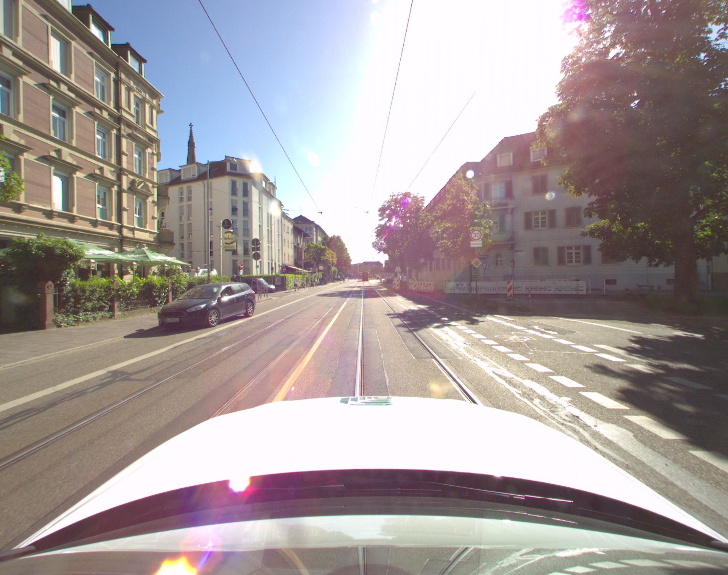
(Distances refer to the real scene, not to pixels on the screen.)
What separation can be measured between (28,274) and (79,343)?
14.9 feet

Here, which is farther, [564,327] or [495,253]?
[495,253]

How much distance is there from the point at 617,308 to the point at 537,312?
365 centimetres

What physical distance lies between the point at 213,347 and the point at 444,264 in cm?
3651

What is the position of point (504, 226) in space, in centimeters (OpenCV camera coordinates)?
(1345, -580, 3045)

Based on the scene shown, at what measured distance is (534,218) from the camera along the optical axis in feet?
95.7

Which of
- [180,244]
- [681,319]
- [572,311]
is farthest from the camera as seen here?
[180,244]

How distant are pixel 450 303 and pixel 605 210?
326 inches

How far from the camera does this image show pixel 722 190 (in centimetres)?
1180

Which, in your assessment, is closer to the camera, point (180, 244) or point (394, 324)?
point (394, 324)

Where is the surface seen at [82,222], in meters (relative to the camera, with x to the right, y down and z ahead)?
(-15.70, -3.59, 17.51)

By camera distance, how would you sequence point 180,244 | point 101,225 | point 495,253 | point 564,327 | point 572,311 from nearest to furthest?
point 564,327 → point 572,311 → point 101,225 → point 495,253 → point 180,244

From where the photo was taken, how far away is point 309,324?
1065 centimetres

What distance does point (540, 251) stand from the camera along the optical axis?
29.0 meters

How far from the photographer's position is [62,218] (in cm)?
1639

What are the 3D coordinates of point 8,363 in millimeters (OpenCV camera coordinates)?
(-7236, 1533, 6501)

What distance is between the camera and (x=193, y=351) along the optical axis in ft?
23.2

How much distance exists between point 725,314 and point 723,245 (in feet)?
9.67

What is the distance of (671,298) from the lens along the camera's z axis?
13680 millimetres

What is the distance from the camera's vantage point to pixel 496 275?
31.0 meters

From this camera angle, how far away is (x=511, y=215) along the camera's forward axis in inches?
1188

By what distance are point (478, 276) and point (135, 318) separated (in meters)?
28.8

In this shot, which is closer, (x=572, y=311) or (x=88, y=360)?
(x=88, y=360)
